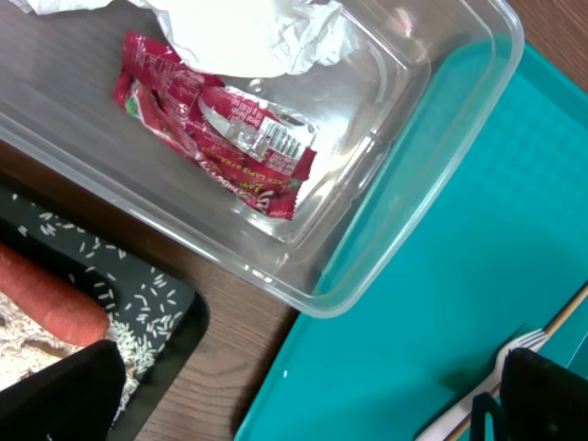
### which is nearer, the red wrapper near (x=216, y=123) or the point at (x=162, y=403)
the red wrapper near (x=216, y=123)

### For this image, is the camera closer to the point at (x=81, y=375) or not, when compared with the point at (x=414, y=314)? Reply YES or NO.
YES

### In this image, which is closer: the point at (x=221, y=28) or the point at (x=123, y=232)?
the point at (x=221, y=28)

